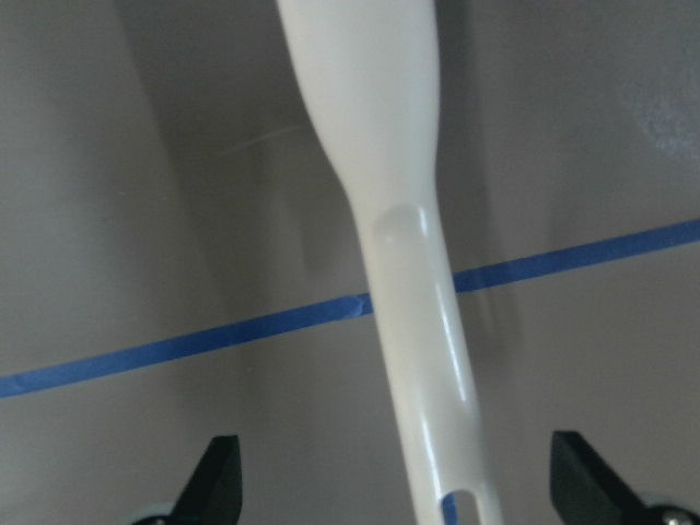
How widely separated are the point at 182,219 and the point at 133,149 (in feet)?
0.099

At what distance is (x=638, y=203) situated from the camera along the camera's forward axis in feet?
0.674

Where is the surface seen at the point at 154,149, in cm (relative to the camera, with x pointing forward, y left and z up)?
(18.6, 7.4, 4.1)

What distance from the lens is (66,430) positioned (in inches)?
9.12

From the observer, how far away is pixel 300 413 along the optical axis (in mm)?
235

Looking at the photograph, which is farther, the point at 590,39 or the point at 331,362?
the point at 331,362

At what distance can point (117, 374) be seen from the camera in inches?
8.66

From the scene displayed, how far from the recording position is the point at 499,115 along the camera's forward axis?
0.613 feet

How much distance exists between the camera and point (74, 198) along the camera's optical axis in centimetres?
19.2

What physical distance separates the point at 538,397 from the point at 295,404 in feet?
0.364

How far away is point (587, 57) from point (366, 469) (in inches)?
7.94

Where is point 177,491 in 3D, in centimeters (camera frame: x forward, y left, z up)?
(24.9, 8.8, -11.2)

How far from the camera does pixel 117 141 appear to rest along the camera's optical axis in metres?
0.184

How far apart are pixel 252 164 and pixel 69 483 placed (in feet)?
0.596

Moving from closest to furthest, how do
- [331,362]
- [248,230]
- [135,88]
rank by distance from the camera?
1. [135,88]
2. [248,230]
3. [331,362]

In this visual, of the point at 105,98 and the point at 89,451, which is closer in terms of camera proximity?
the point at 105,98

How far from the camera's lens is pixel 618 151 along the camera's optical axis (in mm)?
196

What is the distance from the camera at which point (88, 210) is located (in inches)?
7.62

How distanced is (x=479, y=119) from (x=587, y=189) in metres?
0.054

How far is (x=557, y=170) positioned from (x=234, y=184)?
124 millimetres

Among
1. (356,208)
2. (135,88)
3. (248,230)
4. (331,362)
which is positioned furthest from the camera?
(331,362)

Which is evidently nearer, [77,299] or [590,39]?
[590,39]

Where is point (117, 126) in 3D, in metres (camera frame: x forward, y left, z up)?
(0.182, 0.086, 0.048)
